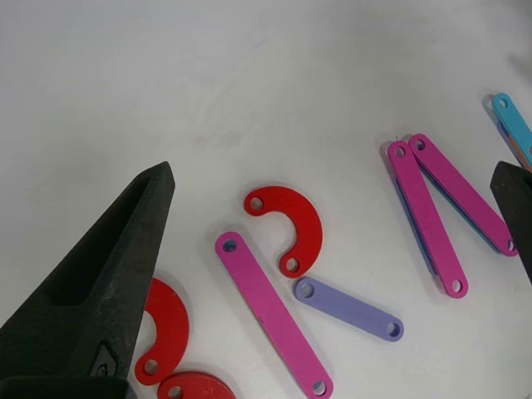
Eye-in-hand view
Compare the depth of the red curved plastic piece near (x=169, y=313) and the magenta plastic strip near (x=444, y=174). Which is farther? The magenta plastic strip.
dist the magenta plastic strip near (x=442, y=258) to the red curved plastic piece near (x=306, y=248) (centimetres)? 10.7cm.
